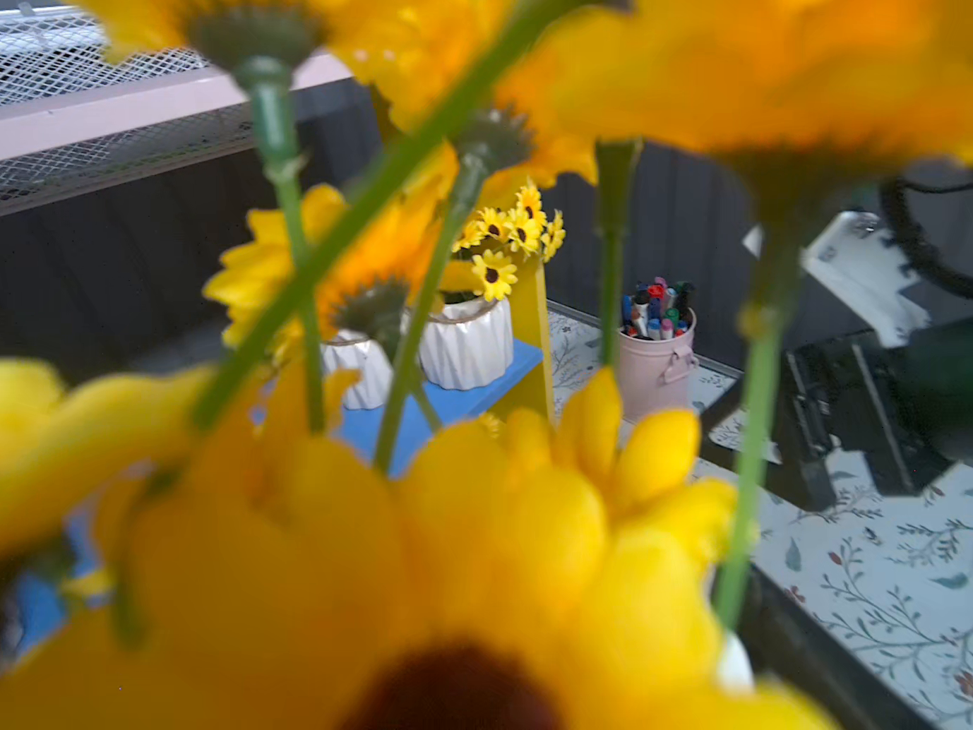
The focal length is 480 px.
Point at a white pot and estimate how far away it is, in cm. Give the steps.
Position in the image: (469, 334)
Endpoints: (462, 303), (469, 388)
Apparent span = sqrt((469 - 462)^2 + (388 - 303)^2) = 85 px
Physical span: about 7.7 cm
Distance = focal length * physical span / apparent span = 480 * 7.7 / 85 = 43.5 cm
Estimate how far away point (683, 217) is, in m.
0.640
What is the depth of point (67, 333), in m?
0.464
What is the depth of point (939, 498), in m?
0.439
